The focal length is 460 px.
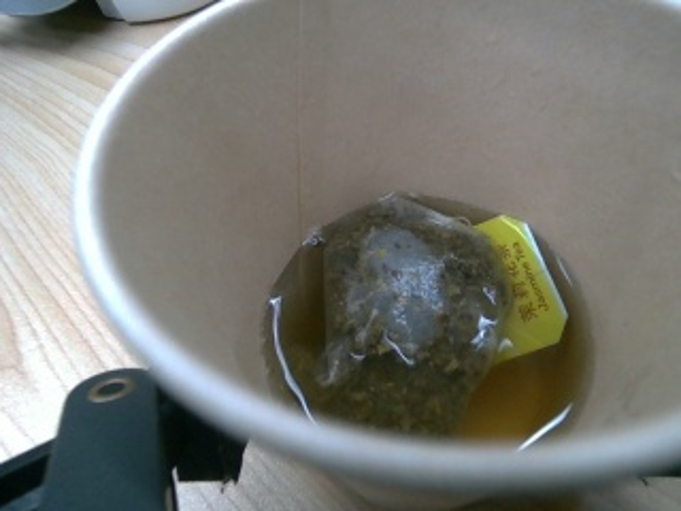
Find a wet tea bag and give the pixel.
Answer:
(401, 309)

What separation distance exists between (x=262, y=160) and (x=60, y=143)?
16.3 cm

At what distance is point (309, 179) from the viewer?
0.071m

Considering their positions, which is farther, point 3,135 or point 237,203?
point 3,135

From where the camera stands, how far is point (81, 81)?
21.4 centimetres

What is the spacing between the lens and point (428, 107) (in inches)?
2.66

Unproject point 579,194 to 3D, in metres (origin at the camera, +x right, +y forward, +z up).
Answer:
(0.034, 0.064, 0.009)

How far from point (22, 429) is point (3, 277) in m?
0.054

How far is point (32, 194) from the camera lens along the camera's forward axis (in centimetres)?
17.2

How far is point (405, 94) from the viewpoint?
66mm

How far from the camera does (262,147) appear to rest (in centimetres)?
6.2

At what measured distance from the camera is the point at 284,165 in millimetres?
66

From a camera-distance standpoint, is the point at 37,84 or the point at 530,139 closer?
the point at 530,139

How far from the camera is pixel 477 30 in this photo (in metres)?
0.058

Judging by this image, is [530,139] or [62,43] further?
[62,43]

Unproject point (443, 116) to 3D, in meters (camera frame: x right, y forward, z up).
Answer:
(0.016, 0.069, 0.021)

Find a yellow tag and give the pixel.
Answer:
(528, 288)

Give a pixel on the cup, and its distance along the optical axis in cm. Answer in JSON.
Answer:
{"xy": [186, 192], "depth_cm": 5.2}
